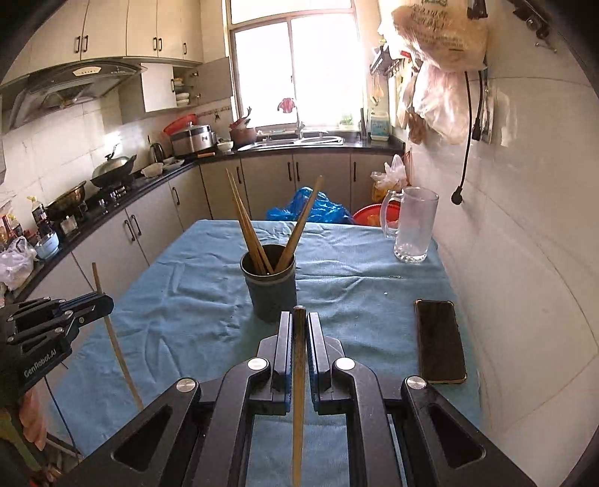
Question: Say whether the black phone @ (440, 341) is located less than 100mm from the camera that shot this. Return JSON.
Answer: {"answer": false}

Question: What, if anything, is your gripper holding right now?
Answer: My gripper is holding a wooden chopstick between its jaws.

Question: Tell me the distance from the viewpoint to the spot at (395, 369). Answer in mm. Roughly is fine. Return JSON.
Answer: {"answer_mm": 277}

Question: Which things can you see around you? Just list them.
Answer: Chopsticks, dark cup, glass mug, phone, blue cloth, wok, sink, cabinets, range hood, plastic bags, window

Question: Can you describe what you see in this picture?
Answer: A gripper reaches over a table covered with a blue cloth in a kitchen, with a dark cup of chopsticks, a glass mug and a phone on the table, and cabinets, a stove and a sink under a bright window behind.

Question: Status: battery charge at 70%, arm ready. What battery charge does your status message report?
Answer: 70%

